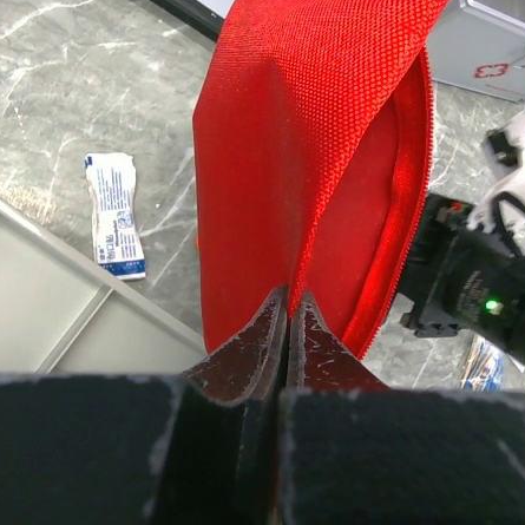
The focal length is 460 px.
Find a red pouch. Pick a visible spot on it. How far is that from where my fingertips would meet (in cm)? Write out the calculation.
Where the fingertips would meet: pixel (295, 299), depth ≈ 14.9 cm
Red pouch: pixel (313, 115), depth ≈ 11.6 cm
Ahead = object depth − fingertip depth = 11.6 − 14.9 = -3.3 cm
Right of the fingertips ≈ 0.6 cm
Down from the fingertips ≈ -5.0 cm
Straight-line distance = √(ahead² + right² + down²) = √((-3.3)² + 0.6² + (-5.0)²) = 6.0 cm
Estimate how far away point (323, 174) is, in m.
0.11
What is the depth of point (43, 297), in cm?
28.1
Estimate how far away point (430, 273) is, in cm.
31.1
